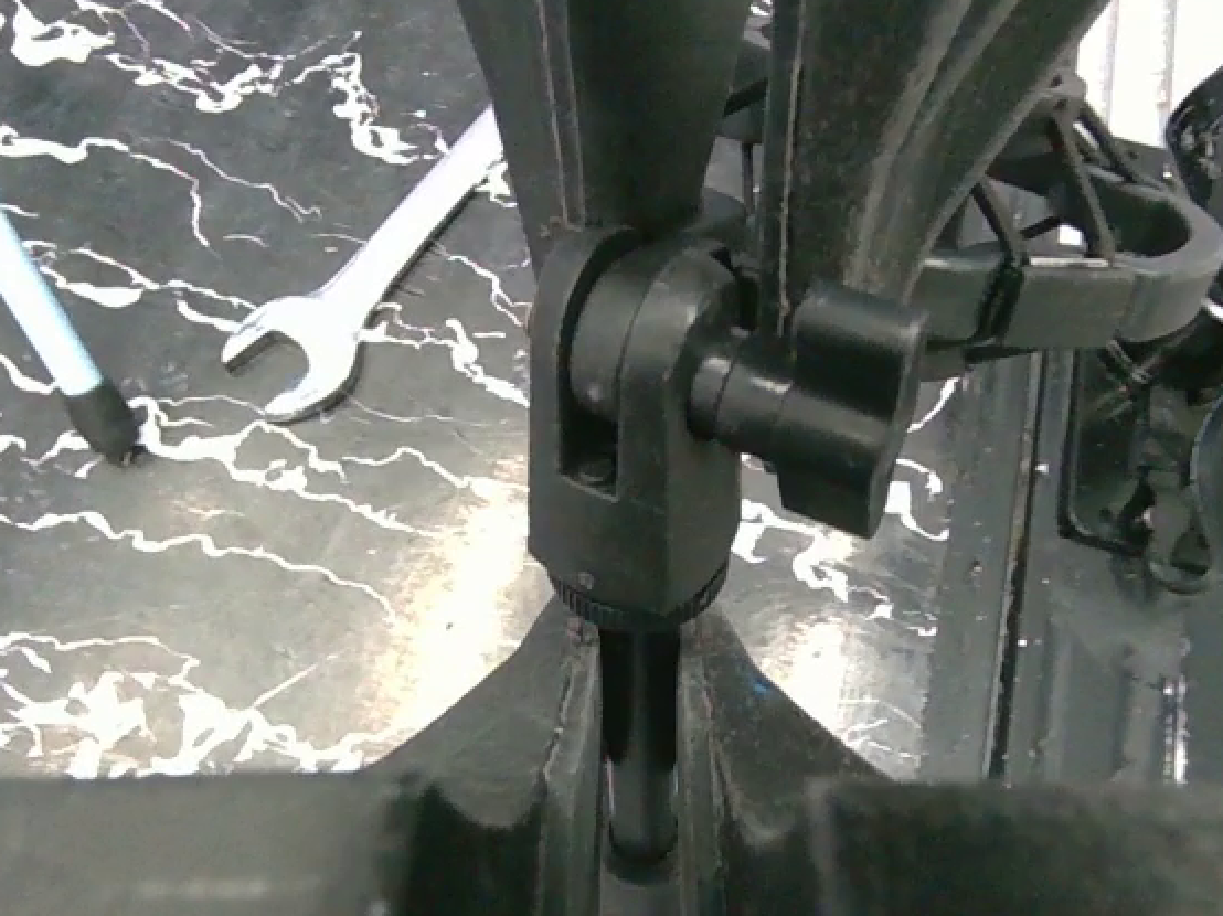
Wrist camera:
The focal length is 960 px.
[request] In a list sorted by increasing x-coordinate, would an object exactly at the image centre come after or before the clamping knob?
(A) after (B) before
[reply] B
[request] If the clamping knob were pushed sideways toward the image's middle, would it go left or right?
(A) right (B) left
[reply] B
